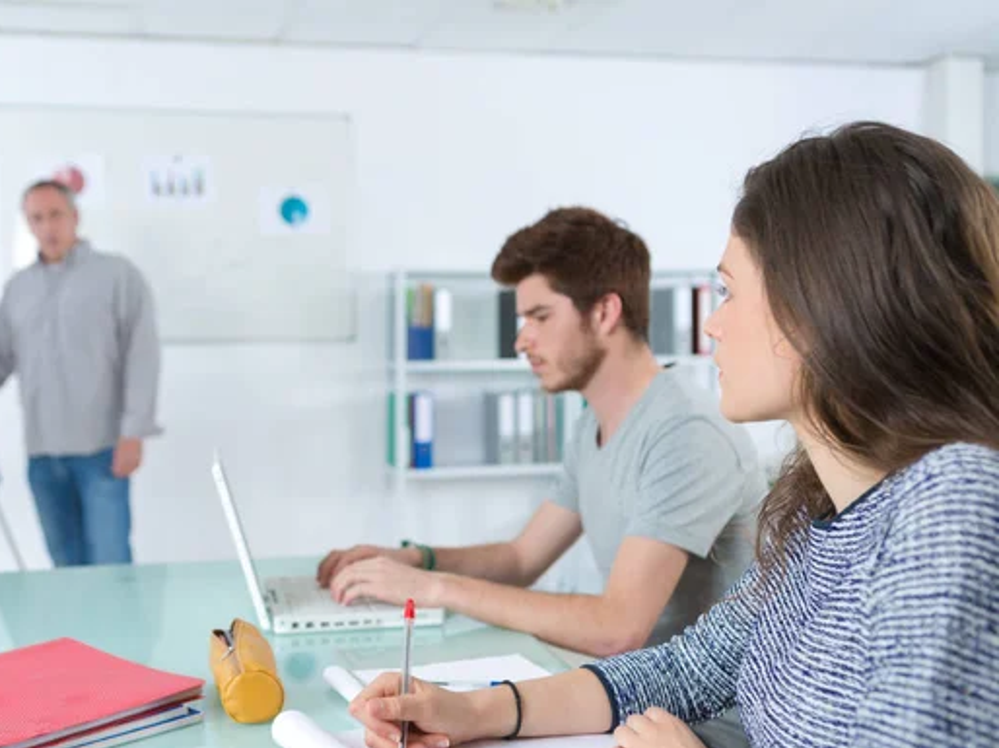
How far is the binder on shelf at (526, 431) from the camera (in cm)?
396.1
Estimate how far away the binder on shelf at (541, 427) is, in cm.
398.4
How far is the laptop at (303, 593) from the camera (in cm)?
151.1
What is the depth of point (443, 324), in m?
3.889
